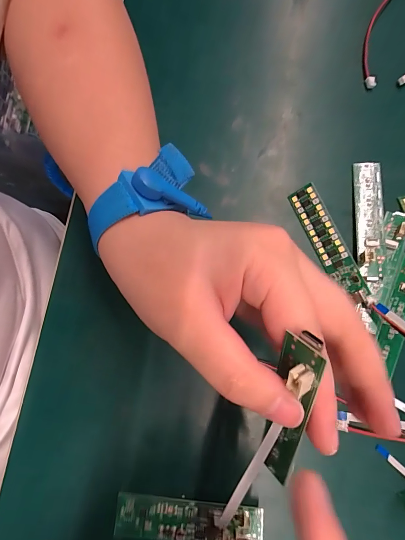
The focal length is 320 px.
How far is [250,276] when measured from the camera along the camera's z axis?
4.56 inches

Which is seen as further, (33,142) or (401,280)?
(33,142)

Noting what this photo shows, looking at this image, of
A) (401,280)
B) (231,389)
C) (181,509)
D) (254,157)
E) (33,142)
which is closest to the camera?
(231,389)

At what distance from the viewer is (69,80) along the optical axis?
185 millimetres

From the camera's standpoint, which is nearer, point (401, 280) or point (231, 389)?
point (231, 389)

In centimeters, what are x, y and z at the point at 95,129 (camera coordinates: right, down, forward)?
(-6.7, -8.7, 20.5)

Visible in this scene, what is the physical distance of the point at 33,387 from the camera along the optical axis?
20.5 centimetres

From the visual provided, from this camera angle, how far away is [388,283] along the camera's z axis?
0.698 feet

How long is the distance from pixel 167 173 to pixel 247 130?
0.375 feet

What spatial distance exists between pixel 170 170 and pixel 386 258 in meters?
0.153

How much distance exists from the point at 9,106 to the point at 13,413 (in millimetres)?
475

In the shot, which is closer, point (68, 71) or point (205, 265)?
point (205, 265)

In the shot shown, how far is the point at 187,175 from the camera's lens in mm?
161

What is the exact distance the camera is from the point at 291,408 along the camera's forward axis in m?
0.111

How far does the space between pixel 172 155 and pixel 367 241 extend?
0.141 meters

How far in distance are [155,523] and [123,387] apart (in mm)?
78

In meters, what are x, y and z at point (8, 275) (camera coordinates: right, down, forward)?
(-0.155, 0.005, 0.249)

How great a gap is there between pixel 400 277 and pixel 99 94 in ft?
0.716

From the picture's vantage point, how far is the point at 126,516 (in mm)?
173

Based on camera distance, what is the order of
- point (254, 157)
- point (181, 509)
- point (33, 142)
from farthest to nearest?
point (33, 142)
point (254, 157)
point (181, 509)

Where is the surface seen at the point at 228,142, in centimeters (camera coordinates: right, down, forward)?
(1.9, -9.4, 24.6)

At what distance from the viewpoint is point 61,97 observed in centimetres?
18.9

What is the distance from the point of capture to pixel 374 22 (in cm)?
27.0
